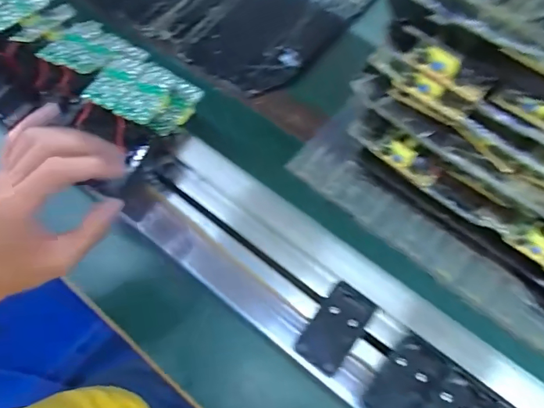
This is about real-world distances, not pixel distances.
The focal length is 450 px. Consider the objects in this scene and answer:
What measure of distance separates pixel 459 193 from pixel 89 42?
412mm

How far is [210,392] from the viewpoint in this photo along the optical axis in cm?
53.8

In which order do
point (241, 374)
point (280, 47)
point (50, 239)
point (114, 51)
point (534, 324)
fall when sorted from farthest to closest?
point (280, 47) → point (241, 374) → point (114, 51) → point (534, 324) → point (50, 239)

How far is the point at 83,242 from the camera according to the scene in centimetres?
35.6

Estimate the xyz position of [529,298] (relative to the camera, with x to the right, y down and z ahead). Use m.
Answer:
(0.253, 0.093, 0.444)

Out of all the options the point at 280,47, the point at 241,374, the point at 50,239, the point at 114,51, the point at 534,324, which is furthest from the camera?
the point at 280,47

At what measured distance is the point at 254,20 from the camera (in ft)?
2.078

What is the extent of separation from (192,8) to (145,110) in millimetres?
268

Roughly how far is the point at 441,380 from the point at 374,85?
0.266m

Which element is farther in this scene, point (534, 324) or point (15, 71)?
point (15, 71)

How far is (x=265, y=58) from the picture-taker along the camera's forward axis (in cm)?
60.2

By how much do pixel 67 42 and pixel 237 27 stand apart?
9.21 inches

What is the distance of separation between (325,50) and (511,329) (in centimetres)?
40.1

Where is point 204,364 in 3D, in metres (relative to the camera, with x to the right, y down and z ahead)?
(-0.080, 0.191, 0.537)

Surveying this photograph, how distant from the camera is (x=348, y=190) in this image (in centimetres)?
50.1

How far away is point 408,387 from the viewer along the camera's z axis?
0.372m

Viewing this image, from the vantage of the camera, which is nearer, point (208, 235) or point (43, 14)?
point (208, 235)

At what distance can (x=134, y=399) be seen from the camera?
0.557 meters

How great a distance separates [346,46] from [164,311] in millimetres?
412

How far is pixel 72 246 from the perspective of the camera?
35.1cm

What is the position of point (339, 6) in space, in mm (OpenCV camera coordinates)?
(94, -275, 630)

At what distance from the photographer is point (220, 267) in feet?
1.528

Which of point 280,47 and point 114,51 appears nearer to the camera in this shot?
point 114,51
